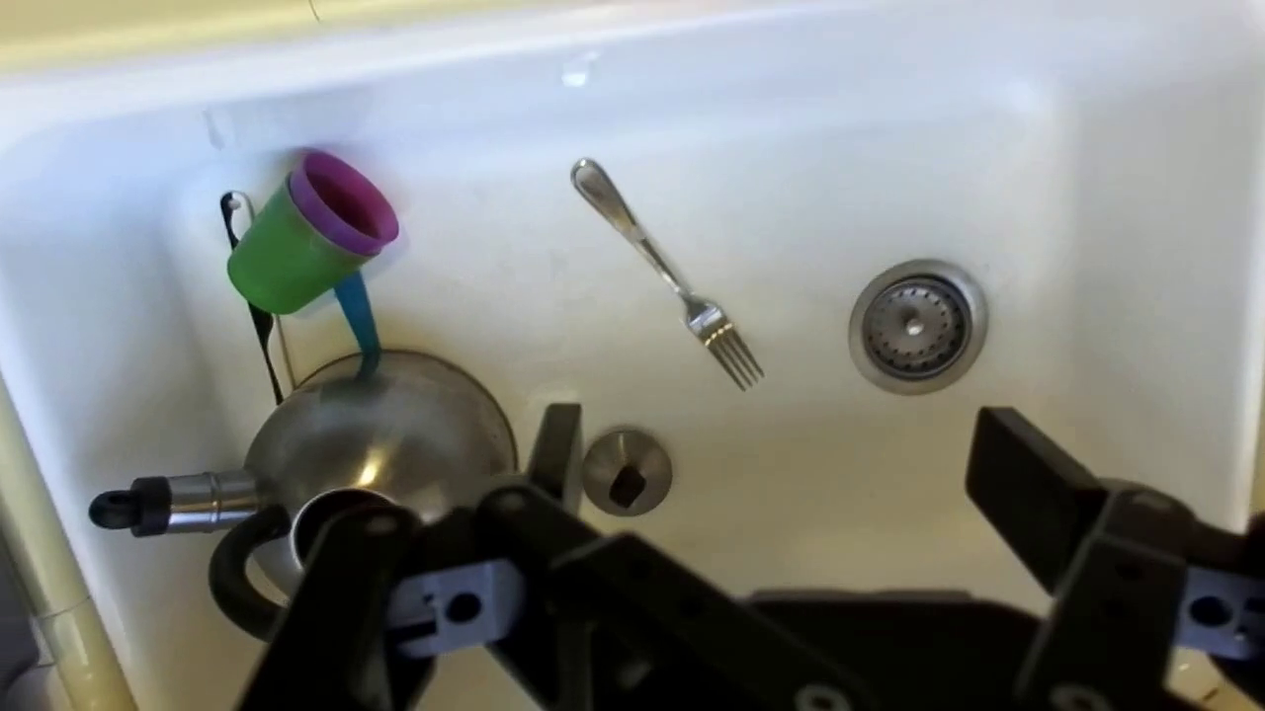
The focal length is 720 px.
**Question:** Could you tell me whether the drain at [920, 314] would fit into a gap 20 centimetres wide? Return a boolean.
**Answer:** true

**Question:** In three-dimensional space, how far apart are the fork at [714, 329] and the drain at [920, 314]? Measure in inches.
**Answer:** about 6.5 inches

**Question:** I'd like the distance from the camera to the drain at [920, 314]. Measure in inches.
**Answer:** about 22.7 inches

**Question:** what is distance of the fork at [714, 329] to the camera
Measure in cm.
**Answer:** about 56.9 centimetres

